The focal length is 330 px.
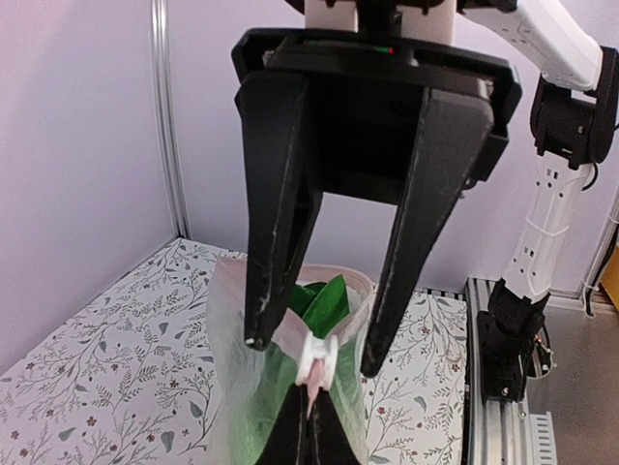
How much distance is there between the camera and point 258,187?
3.51 inches

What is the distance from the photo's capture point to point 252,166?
0.295ft

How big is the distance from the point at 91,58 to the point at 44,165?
0.23 m

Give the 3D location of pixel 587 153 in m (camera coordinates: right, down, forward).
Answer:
(0.299, -0.079, 0.256)

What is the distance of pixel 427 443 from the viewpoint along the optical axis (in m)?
0.34

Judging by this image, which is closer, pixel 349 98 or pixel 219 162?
pixel 349 98

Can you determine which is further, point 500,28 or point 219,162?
point 219,162

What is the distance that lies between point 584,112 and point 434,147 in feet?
1.05

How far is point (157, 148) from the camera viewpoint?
0.74 m

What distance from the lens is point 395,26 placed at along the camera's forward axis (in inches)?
4.02

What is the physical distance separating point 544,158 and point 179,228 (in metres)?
0.83

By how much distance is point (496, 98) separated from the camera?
9.5 cm

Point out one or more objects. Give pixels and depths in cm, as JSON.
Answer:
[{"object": "slider", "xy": [318, 361], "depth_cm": 9.1}]

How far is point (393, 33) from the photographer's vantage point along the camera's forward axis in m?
0.10

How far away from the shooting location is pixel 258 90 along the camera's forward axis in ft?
0.30

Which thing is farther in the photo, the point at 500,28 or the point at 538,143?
the point at 538,143

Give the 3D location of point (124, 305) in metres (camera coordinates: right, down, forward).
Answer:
(-0.362, 0.154, 0.576)

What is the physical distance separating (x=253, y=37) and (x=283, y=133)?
0.153 ft
